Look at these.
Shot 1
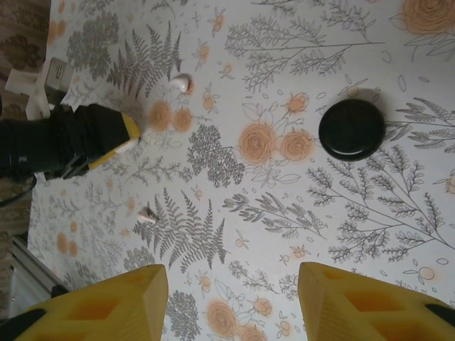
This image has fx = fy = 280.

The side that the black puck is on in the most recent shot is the right.
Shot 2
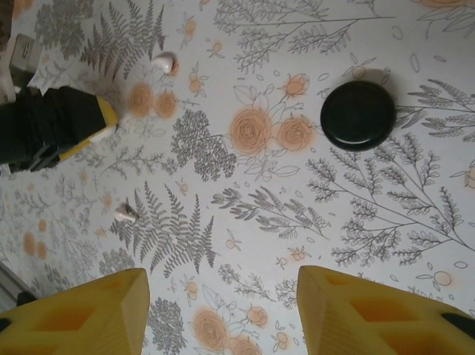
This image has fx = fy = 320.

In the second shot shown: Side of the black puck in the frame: right.
